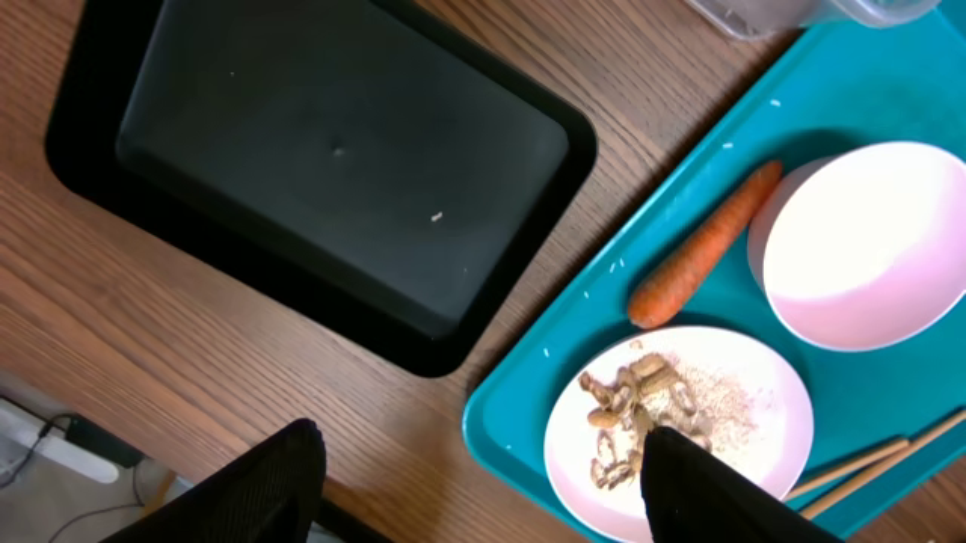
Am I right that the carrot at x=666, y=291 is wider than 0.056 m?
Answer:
Nope.
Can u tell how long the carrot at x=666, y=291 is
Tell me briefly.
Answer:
Best guess, 0.124 m.
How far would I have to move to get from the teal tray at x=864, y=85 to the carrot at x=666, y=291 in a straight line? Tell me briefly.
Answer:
About 0.167 m, straight-line.
